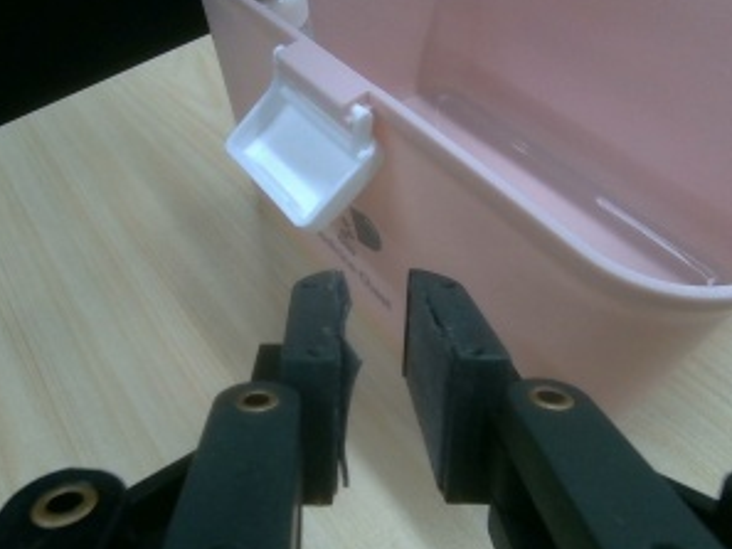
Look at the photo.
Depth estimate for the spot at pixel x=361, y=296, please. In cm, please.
23.6 cm

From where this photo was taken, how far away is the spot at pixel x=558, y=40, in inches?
10.6 in

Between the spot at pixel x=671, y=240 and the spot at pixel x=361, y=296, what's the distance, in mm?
153 mm

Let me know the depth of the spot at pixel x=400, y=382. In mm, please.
227 mm

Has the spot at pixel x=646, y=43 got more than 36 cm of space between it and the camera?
No

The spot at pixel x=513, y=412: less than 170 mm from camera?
Yes

